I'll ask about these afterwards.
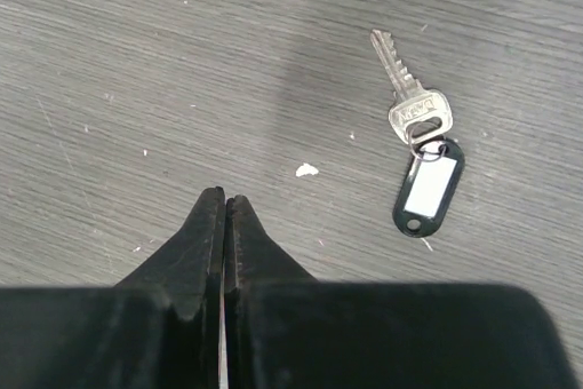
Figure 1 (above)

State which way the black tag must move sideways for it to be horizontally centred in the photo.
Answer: Left.
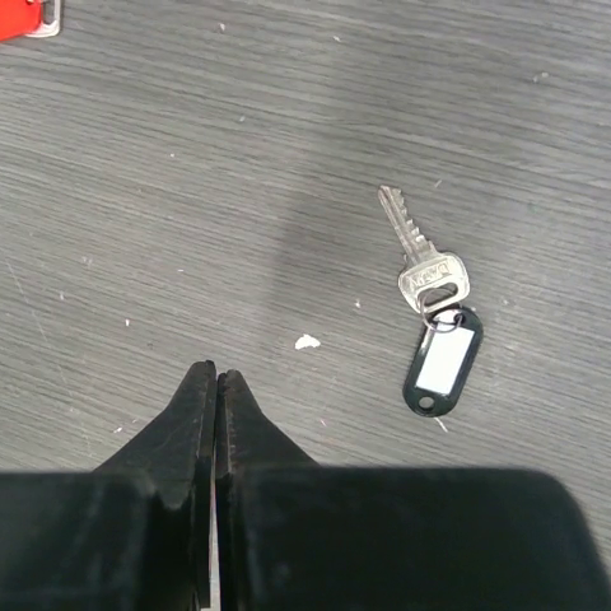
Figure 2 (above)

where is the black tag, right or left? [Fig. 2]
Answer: Right.
